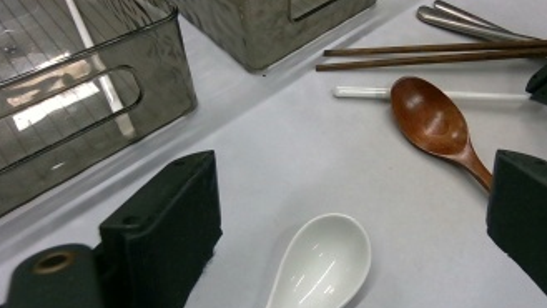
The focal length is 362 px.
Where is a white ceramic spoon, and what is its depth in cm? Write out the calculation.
Pixel: (313, 276)
Opposite edges: (278, 271), (348, 302)
Span in pixels = sqrt((348 - 278)**2 + (302 - 271)**2) = 77 px
Real span ~ 3.8 cm
Distance = focal length * real span / span in pixels = 362 * 3.8 / 77 = 17.9 cm
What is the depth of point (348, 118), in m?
0.258
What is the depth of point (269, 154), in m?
0.236
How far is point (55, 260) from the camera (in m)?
0.062
